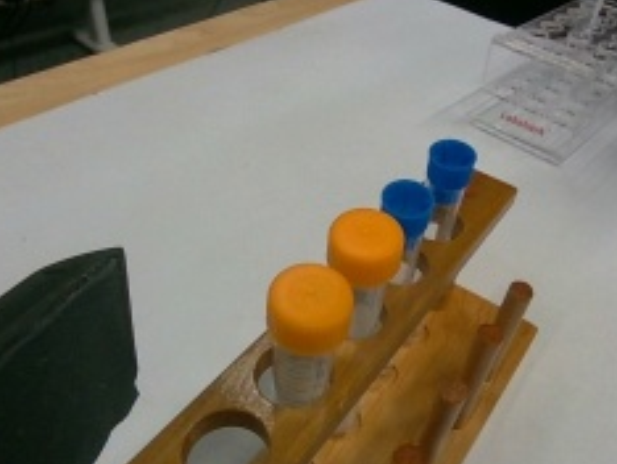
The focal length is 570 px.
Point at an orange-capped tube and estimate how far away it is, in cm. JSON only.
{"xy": [309, 291], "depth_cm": 13.8}
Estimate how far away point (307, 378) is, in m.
0.151
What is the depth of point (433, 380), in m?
0.256
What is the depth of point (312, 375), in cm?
15.0
